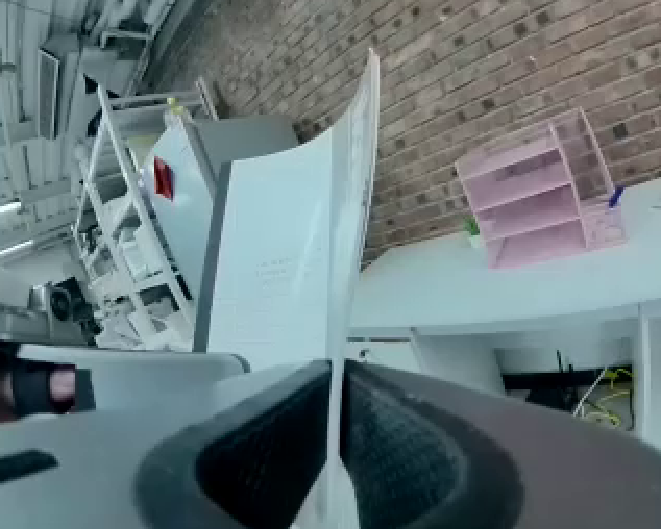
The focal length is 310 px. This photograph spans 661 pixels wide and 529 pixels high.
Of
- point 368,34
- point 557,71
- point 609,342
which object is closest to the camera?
point 557,71

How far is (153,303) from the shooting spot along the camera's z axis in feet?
7.002

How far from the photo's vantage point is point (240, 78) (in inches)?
57.19

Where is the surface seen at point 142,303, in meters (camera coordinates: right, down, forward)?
(-1.321, 0.305, 2.065)

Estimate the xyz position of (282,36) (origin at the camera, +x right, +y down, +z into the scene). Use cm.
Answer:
(-22.9, -103.5, 119.2)

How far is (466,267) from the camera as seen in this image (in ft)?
2.680

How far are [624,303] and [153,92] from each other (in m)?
2.891

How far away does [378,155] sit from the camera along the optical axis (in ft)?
3.916

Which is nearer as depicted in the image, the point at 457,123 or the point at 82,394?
the point at 82,394

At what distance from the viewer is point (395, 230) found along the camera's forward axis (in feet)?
4.262

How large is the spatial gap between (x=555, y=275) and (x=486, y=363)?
0.627 meters

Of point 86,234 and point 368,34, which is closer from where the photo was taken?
point 368,34

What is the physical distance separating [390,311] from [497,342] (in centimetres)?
61.5

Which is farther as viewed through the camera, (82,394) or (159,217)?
(159,217)

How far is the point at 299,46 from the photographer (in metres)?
1.169

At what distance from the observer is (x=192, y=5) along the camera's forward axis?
1436 mm

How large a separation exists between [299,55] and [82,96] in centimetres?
196.9

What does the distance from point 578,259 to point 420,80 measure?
0.788 metres

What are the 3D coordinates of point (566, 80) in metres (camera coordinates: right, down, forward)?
(0.708, -0.523, 0.691)

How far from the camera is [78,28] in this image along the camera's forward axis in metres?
1.464

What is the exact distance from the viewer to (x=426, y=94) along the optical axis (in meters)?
0.969

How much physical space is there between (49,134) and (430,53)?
3183mm

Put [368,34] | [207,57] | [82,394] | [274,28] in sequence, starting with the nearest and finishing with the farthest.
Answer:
[82,394] < [368,34] < [274,28] < [207,57]
